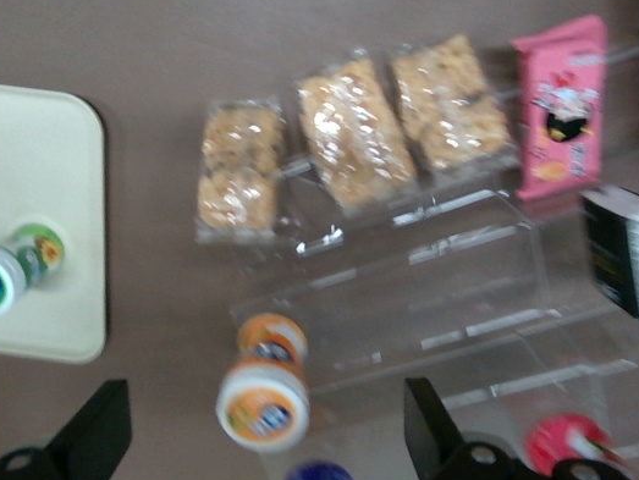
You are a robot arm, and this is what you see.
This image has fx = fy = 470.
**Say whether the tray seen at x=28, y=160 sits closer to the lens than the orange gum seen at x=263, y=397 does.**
No.

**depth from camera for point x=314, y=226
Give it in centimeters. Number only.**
42.9

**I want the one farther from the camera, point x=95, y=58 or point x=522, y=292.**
point x=522, y=292

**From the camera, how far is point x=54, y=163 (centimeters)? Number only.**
41.1

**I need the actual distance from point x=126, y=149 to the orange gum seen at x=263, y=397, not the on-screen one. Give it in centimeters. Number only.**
25.4

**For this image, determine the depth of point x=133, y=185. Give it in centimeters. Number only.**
42.0

